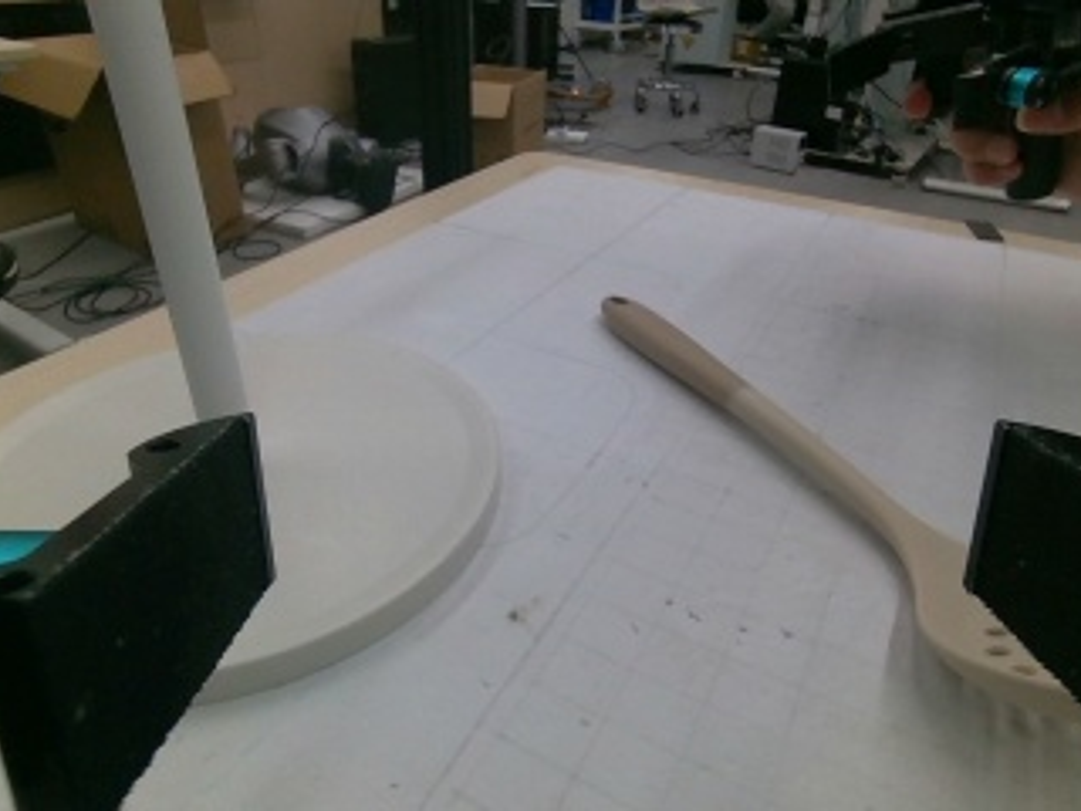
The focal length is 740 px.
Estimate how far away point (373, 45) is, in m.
2.824
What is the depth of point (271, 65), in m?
2.795
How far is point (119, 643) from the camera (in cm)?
6.3
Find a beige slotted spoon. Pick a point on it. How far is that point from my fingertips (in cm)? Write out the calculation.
Where the fingertips would meet: at (606, 454), depth ~ 11.4 cm
Beige slotted spoon: at (977, 650), depth ~ 21.6 cm
Forward = object depth - fingertip depth = 21.6 - 11.4 = 10.2 cm
Right of the fingertips ~ 11.9 cm
Down from the fingertips ~ 6.5 cm
Straight-line distance = sqrt(forward**2 + right**2 + down**2) = sqrt(10.2**2 + 11.9**2 + 6.5**2) = 17.0 cm
